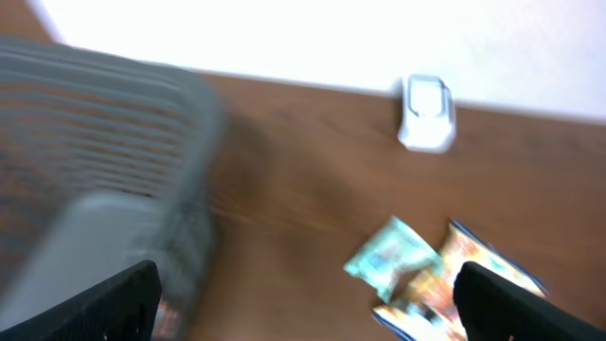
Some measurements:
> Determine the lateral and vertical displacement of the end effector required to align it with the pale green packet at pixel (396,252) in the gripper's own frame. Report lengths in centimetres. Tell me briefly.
The gripper should go 14.5 cm right and 25.9 cm down.
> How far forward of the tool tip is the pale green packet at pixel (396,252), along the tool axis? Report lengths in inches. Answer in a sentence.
The axial distance from the jaws to the pale green packet at pixel (396,252) is 12.2 in.
